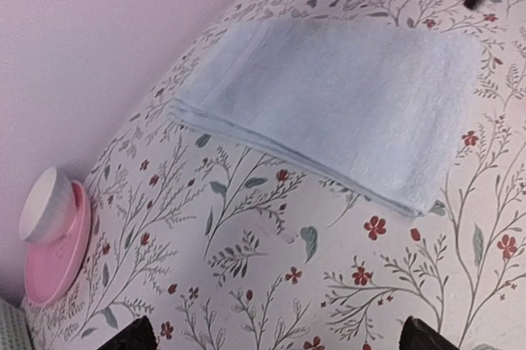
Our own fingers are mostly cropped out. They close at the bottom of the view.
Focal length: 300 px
**Tell me how much farther the gripper must advance to line up with the towel at [358, 101].**
20.5 centimeters or so.

**Compute the distance along the gripper's forward axis from the finger tips to the bowl at [49, 210].**
Close to 20.7 centimeters.

**Which way in the onboard image, up or down, gets the tool pointing at the towel at [358, 101]?**
Go up to aim at the towel at [358, 101].

**How far to the side of the end effector does the bowl at [49, 210] lie?**
30.0 centimeters to the left, more or less.

**The towel at [358, 101] — left of the gripper or not?**
no

